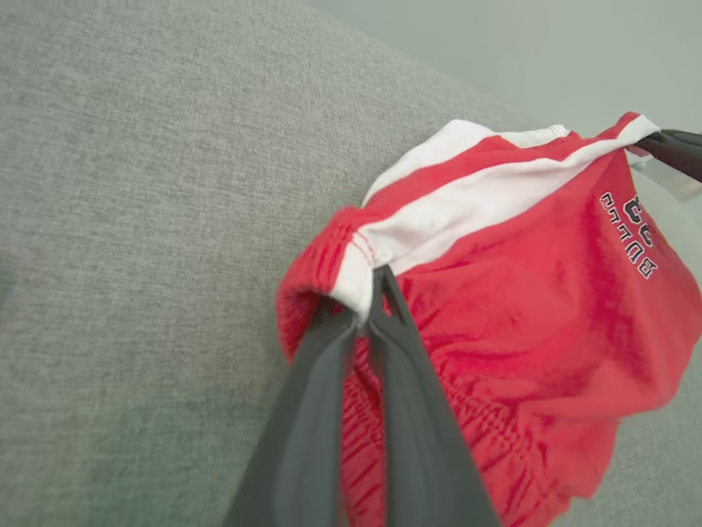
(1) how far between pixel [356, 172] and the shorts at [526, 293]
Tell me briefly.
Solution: Pixel [356, 172] and the shorts at [526, 293] sit about 100 millimetres from each other.
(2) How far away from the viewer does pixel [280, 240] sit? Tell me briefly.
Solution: From where the picture was taken, pixel [280, 240] is about 133 millimetres away.
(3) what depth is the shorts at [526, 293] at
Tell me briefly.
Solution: The range from the camera to the shorts at [526, 293] is 172 millimetres.
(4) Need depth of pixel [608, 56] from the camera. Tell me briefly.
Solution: Pixel [608, 56] sits 573 millimetres from the camera.
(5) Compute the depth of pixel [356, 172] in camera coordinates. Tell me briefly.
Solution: The distance from the camera to pixel [356, 172] is 166 millimetres.
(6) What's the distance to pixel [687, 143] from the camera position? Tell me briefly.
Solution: Relative to the camera, pixel [687, 143] sits at a depth of 247 millimetres.
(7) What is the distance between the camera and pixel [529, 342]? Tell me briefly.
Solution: From the viewpoint of this photo, pixel [529, 342] is 167 millimetres away.
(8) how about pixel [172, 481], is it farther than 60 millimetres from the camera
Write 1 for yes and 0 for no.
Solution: 1
